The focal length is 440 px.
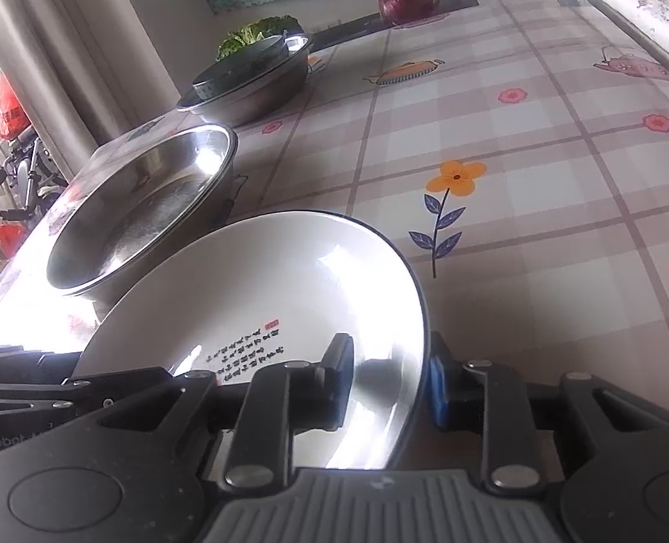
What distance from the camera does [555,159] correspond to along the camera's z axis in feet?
0.723

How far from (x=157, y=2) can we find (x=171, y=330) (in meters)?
1.948

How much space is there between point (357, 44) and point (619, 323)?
0.486 meters

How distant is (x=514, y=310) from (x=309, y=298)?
0.084 meters

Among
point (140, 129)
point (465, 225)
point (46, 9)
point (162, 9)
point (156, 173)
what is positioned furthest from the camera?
point (162, 9)

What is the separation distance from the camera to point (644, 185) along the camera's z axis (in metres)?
0.181

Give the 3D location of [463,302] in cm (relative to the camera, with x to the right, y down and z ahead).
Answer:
(5.4, 1.3, 18.4)

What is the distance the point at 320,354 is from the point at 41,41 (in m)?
1.850

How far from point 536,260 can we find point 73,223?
0.381 metres

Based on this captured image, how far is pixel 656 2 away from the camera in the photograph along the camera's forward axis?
0.815 feet

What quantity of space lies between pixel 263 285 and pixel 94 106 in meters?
1.745

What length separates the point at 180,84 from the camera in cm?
174.0

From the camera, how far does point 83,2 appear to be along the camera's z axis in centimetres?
143.3

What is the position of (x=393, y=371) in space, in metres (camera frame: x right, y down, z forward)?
(0.017, 0.031, 0.135)

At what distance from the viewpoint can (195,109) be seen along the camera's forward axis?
0.416 metres

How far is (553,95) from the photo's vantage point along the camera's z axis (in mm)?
266

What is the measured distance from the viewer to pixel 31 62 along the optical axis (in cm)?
129.0

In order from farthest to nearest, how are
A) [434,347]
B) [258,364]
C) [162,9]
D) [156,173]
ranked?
[162,9] > [156,173] > [258,364] > [434,347]

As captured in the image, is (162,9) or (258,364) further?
(162,9)

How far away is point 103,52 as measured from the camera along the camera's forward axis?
159.3 centimetres

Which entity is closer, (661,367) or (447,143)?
(661,367)

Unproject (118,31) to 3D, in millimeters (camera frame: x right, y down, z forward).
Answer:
(-934, -968, 1532)
